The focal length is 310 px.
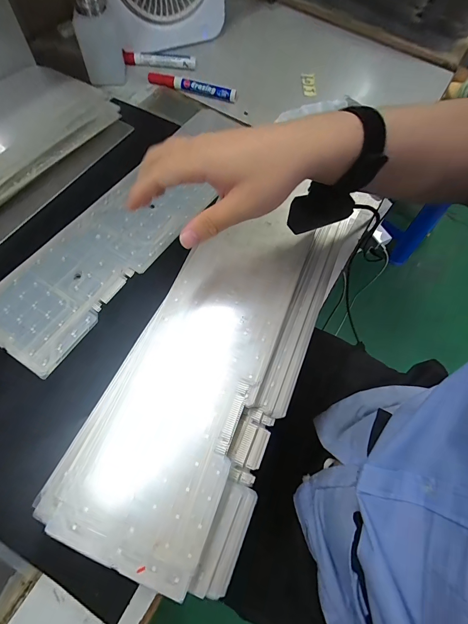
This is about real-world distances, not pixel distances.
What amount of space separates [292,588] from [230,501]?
0.237 meters

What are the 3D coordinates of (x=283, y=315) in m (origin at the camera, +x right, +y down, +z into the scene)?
(0.051, 0.004, 0.319)

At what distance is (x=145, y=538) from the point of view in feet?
0.740

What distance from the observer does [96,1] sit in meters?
0.414

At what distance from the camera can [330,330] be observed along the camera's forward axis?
100.4cm

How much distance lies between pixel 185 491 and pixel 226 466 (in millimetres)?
35

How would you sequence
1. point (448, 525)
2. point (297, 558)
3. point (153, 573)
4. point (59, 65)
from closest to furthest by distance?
1. point (153, 573)
2. point (448, 525)
3. point (297, 558)
4. point (59, 65)

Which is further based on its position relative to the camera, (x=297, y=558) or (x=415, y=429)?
(x=297, y=558)

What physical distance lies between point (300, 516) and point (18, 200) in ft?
1.842

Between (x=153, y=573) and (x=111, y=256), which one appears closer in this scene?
(x=153, y=573)

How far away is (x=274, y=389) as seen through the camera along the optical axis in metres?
0.290

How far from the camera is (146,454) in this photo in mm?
247

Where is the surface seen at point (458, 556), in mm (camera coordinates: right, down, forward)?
(168, 183, 232)

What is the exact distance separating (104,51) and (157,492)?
1.900 feet

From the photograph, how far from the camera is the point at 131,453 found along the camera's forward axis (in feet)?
0.814

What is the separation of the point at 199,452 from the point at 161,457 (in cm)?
3.1

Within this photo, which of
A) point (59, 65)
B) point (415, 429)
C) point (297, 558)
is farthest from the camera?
point (59, 65)

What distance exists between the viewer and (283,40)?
713mm

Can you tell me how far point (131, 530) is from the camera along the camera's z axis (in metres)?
0.228

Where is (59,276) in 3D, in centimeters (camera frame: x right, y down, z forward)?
(-19.1, -3.8, 33.8)

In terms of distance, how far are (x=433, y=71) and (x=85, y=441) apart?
0.924m

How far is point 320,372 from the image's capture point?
1.866 ft

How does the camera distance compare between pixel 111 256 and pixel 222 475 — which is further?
pixel 111 256
